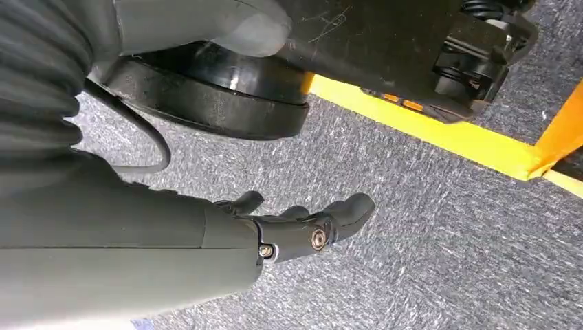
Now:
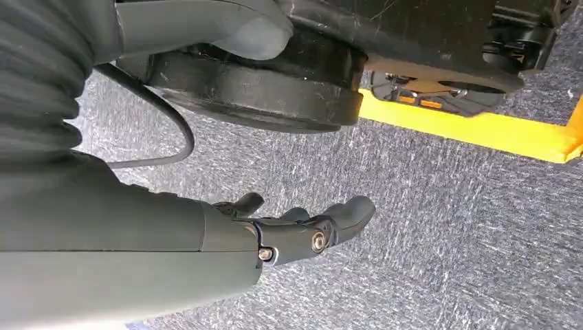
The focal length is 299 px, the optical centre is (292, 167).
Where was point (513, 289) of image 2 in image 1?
[460, 290]
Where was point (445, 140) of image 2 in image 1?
[421, 143]
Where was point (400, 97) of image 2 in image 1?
[385, 94]
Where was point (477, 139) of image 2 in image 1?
[451, 146]
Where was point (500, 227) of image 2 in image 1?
[458, 233]
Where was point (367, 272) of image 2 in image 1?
[331, 258]
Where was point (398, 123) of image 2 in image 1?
[379, 119]
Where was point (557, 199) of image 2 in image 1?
[513, 213]
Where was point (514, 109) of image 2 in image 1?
[490, 122]
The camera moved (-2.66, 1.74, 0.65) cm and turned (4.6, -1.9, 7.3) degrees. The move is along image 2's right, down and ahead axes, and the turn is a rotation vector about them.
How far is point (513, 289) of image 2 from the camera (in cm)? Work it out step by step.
Match in image 1: (460, 290)
Lens distortion: small
With the camera's turn undone = (460, 290) rotated by (-4.6, 1.9, -7.3) degrees = (496, 297)
Shift in x = 496 - 513 = -17 px
Pixels from centre = 496 - 292 = 204 px
Depth = (focal length * move right - pixels from centre * move ahead) / shift = (299 * (-2.66) - 204 * 0.65) / (-17) = (-795.34 - 132.6) / (-17) = -927.94 / (-17) = 54.6 cm
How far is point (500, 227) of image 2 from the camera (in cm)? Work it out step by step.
Match in image 1: (458, 233)
Lens distortion: small
With the camera's turn undone = (458, 233) rotated by (-4.6, 1.9, -7.3) degrees = (483, 237)
Shift in x = 483 - 500 = -17 px
Pixels from centre = 483 - 292 = 191 px
Depth = (focal length * move right - pixels from centre * move ahead) / shift = (299 * (-2.66) - 191 * 0.65) / (-17) = (-795.34 - 124.15) / (-17) = -919.49 / (-17) = 54.1 cm
